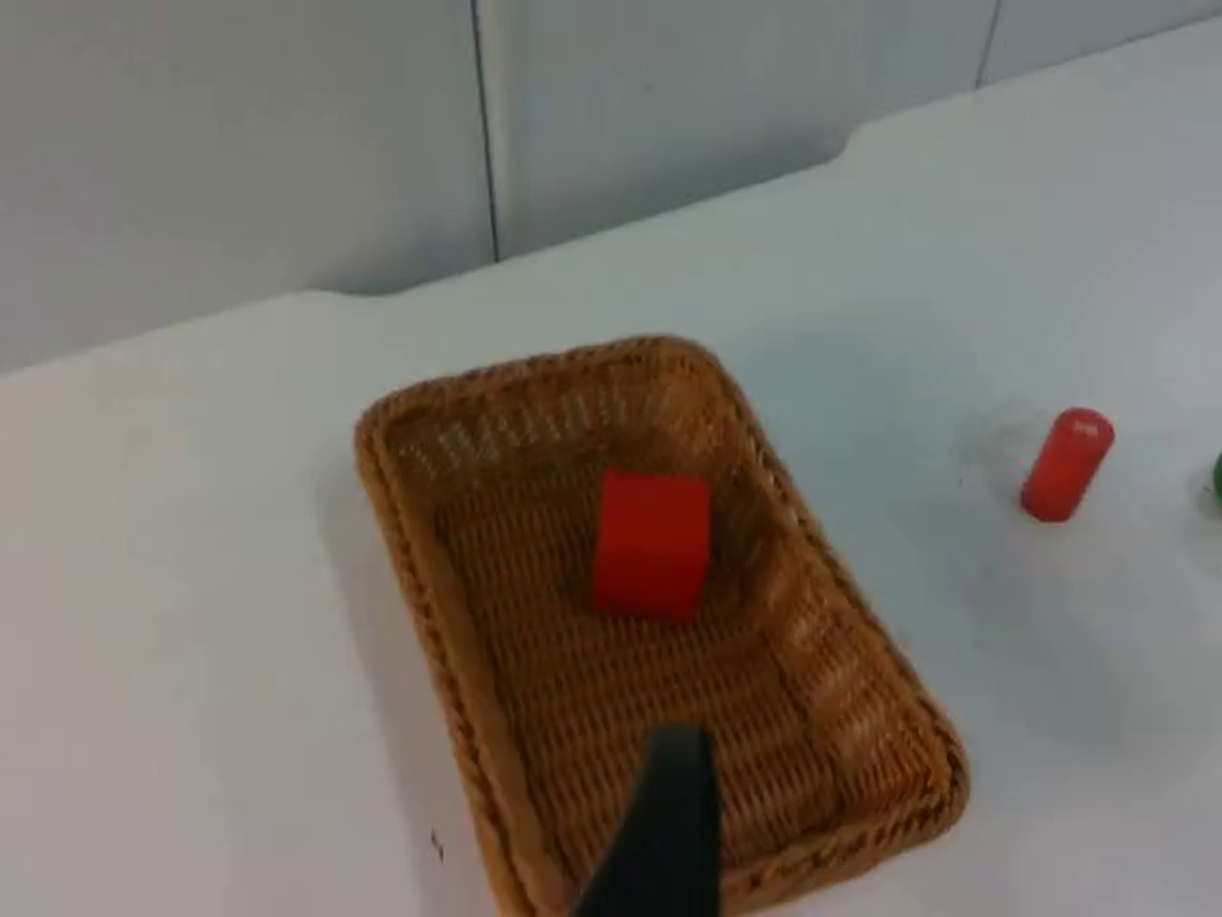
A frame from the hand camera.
### How far is it from the cylinder at [1064, 467] over to the basket at [459, 631]?
Options: 59.8 cm | 30.8 cm
30.8 cm

### narrower than 12 cm, the cube?
Options: No | Yes
Yes

